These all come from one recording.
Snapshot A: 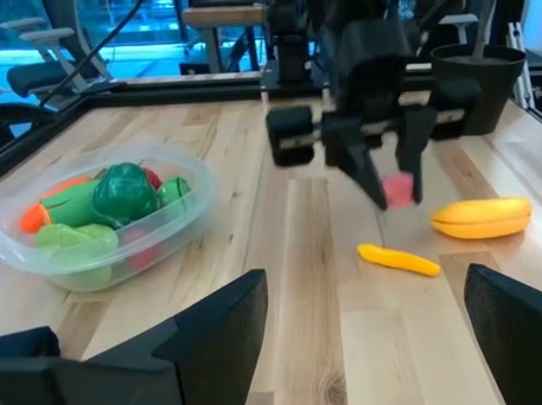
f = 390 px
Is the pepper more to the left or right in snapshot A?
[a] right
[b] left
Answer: [b] left
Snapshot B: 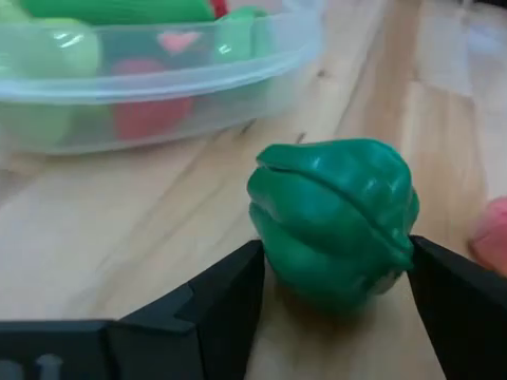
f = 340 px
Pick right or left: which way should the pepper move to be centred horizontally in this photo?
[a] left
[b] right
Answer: [a] left
